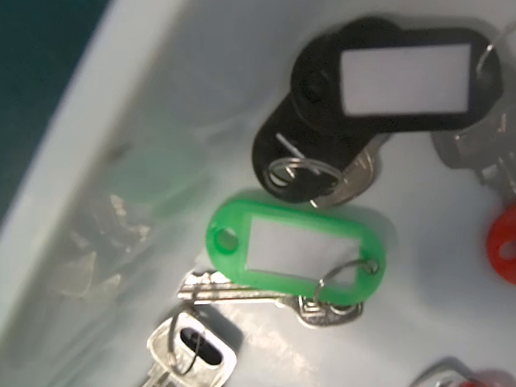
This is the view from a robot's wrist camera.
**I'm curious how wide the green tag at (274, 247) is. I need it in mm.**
~22 millimetres

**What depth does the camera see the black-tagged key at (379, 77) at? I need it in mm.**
~94 millimetres

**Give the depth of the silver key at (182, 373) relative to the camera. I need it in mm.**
~124 millimetres

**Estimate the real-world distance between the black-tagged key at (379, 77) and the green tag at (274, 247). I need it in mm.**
~48 millimetres

